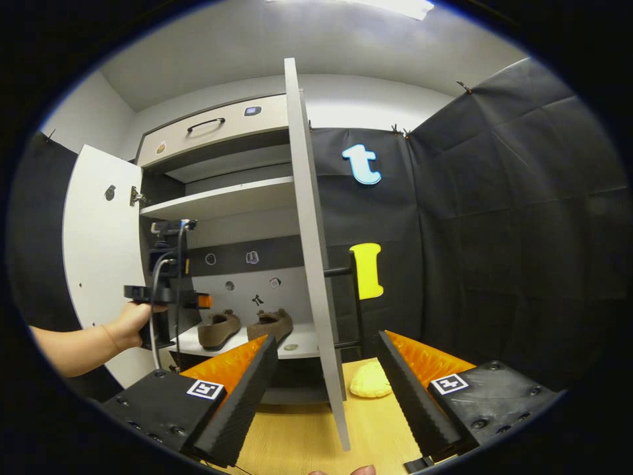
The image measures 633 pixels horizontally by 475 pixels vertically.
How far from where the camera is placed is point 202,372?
3.10 inches

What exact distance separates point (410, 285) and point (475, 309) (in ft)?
1.430

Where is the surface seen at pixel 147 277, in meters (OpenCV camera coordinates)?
(-0.485, 0.124, 0.452)

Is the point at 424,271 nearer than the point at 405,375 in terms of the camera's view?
No

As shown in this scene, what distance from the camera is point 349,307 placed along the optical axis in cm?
106.1

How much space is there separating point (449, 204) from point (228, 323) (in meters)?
1.090

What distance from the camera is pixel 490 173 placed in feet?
1.944

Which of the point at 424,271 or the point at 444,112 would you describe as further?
the point at 424,271

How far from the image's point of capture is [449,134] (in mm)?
770

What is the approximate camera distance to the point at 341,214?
1112 mm

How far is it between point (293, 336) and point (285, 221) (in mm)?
437

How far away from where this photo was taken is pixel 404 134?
121.2cm

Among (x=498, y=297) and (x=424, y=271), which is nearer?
(x=498, y=297)

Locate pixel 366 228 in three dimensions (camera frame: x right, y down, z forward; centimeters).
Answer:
(27.2, -5.5, 111.8)

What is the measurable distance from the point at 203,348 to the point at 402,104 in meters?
2.050

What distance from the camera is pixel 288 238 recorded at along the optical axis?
2.415 ft

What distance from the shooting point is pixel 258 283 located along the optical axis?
2.355 ft

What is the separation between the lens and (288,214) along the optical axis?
74.6cm

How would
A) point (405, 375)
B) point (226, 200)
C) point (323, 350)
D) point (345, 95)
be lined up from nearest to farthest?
point (405, 375), point (323, 350), point (226, 200), point (345, 95)

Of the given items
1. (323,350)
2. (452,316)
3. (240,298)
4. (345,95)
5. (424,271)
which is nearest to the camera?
(323,350)

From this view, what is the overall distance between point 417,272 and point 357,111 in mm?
1304

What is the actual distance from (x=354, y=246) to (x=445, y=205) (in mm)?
544

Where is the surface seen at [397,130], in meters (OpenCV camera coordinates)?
(0.555, -0.852, 1.223)
